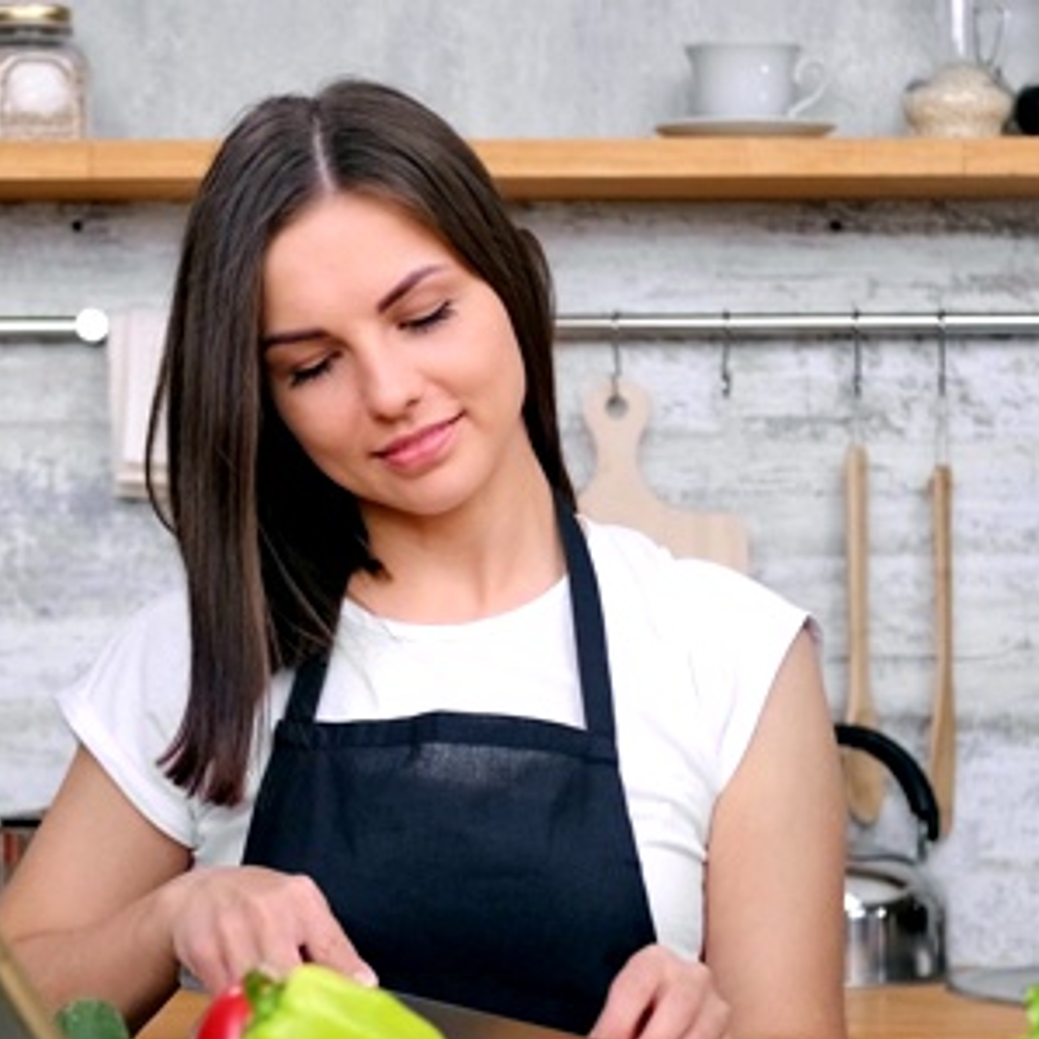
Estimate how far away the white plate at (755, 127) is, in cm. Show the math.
Opposite edges: (655, 128), (835, 128)
Real span parallel to the image plane: about 17.7 cm
Apparent span = 835 - 655 = 180 px
Focal length: about 3320 px
Depth = focal length * real span / apparent span = 3320 * 17.7 / 180 = 326.5 cm
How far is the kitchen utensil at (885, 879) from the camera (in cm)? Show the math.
Opposite edges: (885, 732), (897, 983)
Real span parallel to the image plane: about 24.6 cm
Apparent span = sqrt((897 - 885)^2 + (983 - 732)^2) = 251 px
Depth = focal length * real span / apparent span = 3320 * 24.6 / 251 = 325.4 cm
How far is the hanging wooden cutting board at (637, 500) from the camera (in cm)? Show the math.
Opposite edges: (605, 385), (744, 573)
Real span parallel to the image plane: about 24.3 cm
Apparent span = sqrt((744 - 605)^2 + (573 - 385)^2) = 234 px
Depth = focal length * real span / apparent span = 3320 * 24.3 / 234 = 344.8 cm
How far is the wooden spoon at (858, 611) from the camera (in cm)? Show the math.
Opposite edges: (848, 445), (868, 825)
Real span parallel to the image plane: about 39.6 cm
Apparent span = sqrt((868 - 848)^2 + (825 - 445)^2) = 381 px
Depth = focal length * real span / apparent span = 3320 * 39.6 / 381 = 345.1 cm
